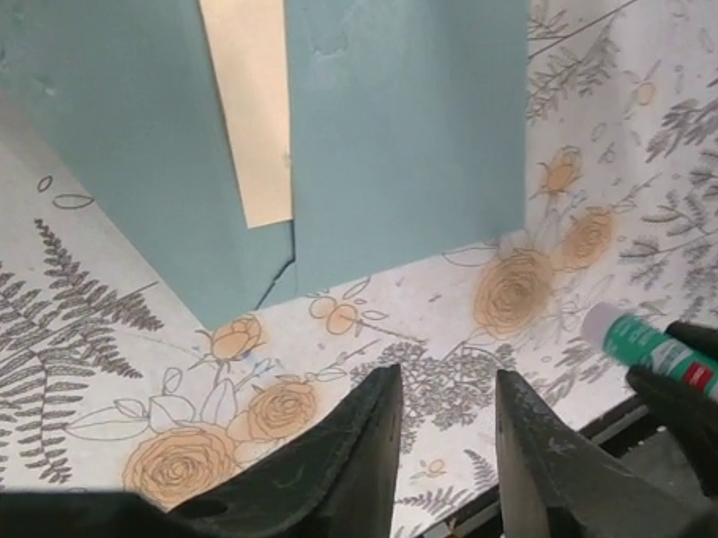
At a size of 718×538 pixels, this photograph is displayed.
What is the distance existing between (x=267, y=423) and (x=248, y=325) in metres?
0.045

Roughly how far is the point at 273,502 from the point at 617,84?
0.234 m

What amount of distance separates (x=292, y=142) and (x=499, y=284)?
0.110 meters

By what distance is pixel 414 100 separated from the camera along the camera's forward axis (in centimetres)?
22.6

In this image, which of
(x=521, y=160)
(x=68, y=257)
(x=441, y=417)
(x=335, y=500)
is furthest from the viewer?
(x=441, y=417)

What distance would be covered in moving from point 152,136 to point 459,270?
0.124m

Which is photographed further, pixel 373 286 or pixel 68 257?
pixel 373 286

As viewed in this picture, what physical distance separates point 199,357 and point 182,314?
0.018 metres

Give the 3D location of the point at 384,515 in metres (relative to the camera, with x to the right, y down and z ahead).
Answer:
(0.004, 0.041, 0.112)

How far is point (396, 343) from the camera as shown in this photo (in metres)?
0.271

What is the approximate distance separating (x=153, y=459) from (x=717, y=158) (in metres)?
0.272

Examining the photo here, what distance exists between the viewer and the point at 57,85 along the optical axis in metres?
0.184

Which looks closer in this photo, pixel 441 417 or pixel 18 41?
pixel 18 41

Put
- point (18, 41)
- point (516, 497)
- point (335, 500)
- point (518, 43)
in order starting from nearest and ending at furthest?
point (335, 500)
point (516, 497)
point (18, 41)
point (518, 43)

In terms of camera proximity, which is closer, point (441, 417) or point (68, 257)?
point (68, 257)

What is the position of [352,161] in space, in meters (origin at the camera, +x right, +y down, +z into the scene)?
(-0.001, -0.035, 0.227)

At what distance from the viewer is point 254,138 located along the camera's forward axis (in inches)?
8.31

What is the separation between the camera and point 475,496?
13.16 inches

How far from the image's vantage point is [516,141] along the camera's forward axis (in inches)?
9.81

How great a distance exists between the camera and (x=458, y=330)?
0.921 ft

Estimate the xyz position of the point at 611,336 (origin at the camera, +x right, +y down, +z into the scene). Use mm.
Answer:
(99, 27, 255)

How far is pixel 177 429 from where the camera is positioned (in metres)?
0.248

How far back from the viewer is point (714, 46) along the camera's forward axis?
0.879 feet
